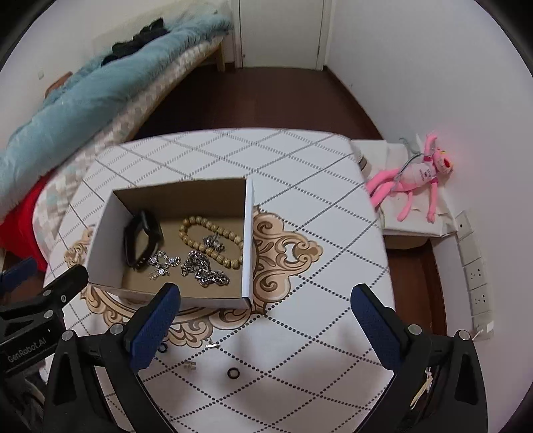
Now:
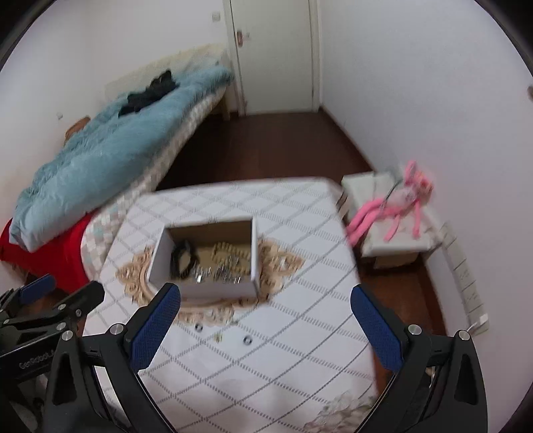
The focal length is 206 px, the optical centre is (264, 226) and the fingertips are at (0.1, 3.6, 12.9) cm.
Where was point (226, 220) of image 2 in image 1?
[206, 178]
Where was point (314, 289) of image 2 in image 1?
[334, 300]
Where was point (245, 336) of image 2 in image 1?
[231, 366]
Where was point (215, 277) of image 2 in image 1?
[185, 269]
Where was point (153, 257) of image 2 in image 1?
[94, 235]
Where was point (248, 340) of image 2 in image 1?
[234, 373]
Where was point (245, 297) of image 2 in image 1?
[231, 308]
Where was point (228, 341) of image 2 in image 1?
[206, 370]
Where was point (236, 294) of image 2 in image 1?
[217, 306]
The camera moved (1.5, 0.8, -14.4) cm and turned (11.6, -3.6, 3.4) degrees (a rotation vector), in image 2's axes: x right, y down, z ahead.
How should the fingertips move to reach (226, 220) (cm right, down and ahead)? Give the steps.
Match in image 1: (206, 178)
Lens distortion: small
Without the rotation = (206, 178) rotated by (-11.6, 3.6, -3.4) degrees = (220, 224)
Parallax in x = 220 - 226 = -6 px, too small to triangulate
Estimated depth ≈ 35.7 cm
Right of the camera ≈ -6.8 cm
Down from the camera ≈ -1.1 cm
Offset = (right, down, depth) - fingertips = (-6.8, -1.1, 35.7) - (0.1, 3.6, 12.9) = (-6.9, -4.7, 22.8) cm
Would closing now pinch that exact spot? no
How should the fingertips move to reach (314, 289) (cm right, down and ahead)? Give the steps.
Match in image 1: (334, 300)
Lens distortion: small
Without the rotation = (334, 300) rotated by (-11.6, 3.6, -3.4) degrees = (363, 349)
Parallax in y = 349 - 289 = 60 px
Pixels from centre = 349 - 226 = 123 px
Depth = (focal length * move down - pixels from centre * move ahead) / parallax = (206 * 0.8 - 123 * (-14.4)) / 60 = (164.8 - (-1771.2)) / 60 = 1936 / 60 = 32.3 cm
Right of the camera ≈ 8.3 cm
Down from the camera ≈ 10.5 cm
Offset = (right, down, depth) - fingertips = (8.3, 10.5, 32.3) - (0.1, 3.6, 12.9) = (8.2, 6.9, 19.4) cm
Would closing now pinch that exact spot? no
